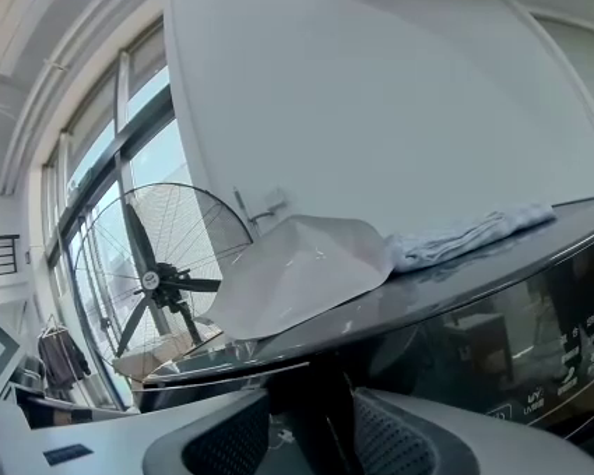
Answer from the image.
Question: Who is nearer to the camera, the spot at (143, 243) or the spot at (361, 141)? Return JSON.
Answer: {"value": "spot at (143, 243)"}

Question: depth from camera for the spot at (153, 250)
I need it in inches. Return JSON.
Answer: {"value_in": 28.5}

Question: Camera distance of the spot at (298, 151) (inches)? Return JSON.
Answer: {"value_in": 35.3}

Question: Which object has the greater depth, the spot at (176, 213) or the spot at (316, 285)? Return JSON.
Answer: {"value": "spot at (176, 213)"}

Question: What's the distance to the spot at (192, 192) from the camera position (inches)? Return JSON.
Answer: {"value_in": 33.3}

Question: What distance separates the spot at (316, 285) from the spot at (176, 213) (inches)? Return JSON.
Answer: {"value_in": 34.5}

